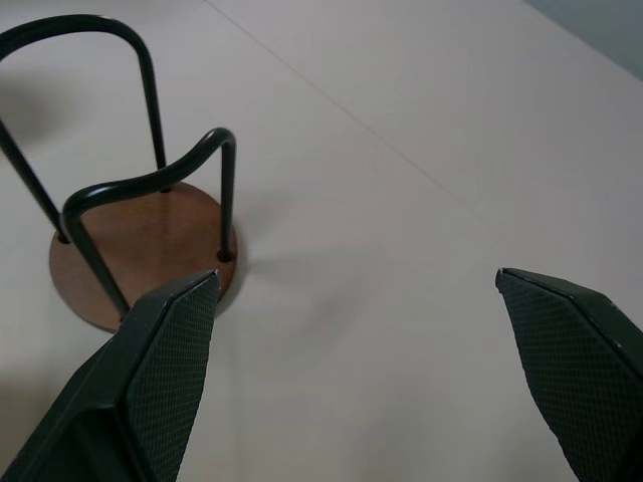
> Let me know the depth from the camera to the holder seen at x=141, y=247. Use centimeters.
24.8cm
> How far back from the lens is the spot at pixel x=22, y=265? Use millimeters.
233mm
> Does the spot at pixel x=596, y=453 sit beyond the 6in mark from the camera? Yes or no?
No
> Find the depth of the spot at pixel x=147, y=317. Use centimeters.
7.1cm
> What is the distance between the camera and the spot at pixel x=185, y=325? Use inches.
3.1in
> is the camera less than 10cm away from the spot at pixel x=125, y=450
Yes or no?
Yes
